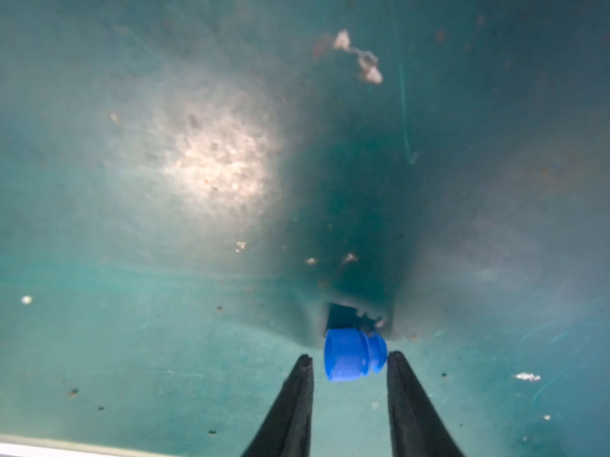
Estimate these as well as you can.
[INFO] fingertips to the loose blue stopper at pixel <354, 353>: 0.5 in.
